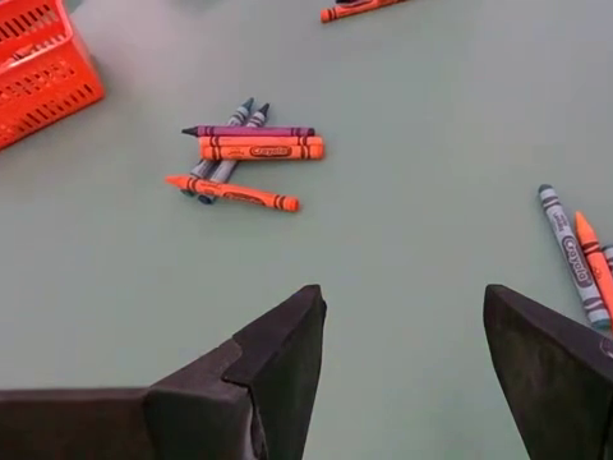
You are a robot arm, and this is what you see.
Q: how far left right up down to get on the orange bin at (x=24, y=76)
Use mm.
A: left 271 millimetres / up 64 millimetres
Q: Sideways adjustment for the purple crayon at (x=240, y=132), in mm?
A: left 98 millimetres
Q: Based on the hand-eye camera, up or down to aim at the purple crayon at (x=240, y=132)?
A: up
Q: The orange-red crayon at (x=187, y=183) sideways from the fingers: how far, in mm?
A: left 130 millimetres
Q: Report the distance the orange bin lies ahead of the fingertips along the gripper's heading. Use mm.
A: 237 millimetres
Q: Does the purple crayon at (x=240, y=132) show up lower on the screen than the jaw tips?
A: no
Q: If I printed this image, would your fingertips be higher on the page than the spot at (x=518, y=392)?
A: yes
